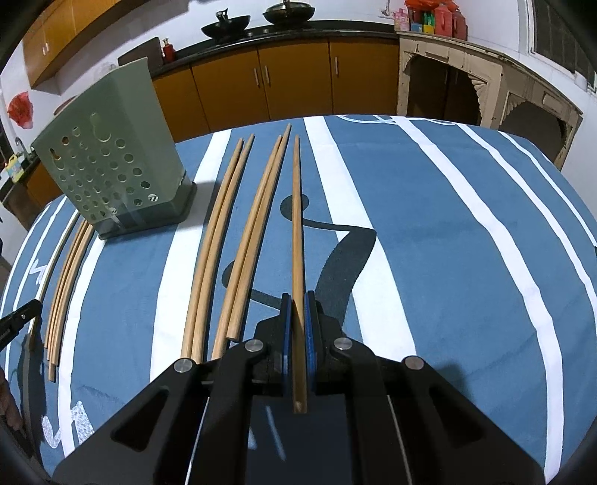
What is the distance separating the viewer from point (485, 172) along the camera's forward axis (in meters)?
0.201

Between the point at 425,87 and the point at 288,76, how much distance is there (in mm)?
854

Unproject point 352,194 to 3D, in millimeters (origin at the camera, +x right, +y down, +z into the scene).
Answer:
(45, -40, 188)

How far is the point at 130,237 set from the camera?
18.5 cm

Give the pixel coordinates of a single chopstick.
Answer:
(297, 224)

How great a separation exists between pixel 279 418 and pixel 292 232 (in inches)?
4.83

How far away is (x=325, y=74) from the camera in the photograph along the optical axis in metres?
1.027

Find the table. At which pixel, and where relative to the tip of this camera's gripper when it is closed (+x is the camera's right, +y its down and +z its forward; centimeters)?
(485, 224), offset (16.3, -5.2, 2.4)

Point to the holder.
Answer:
[112,168]

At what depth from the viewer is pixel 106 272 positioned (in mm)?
160

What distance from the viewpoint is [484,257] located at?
134mm

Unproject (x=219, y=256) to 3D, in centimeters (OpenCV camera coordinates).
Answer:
(-5.8, 1.0, 16.0)

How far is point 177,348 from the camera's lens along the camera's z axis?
118 millimetres

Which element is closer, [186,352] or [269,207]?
[186,352]

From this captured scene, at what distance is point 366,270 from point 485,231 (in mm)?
120

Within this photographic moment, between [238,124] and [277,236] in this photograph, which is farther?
[238,124]

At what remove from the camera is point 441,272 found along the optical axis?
5.23 inches

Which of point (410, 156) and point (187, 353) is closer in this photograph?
point (187, 353)

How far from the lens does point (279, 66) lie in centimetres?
97.5

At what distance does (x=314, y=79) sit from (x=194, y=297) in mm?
1324
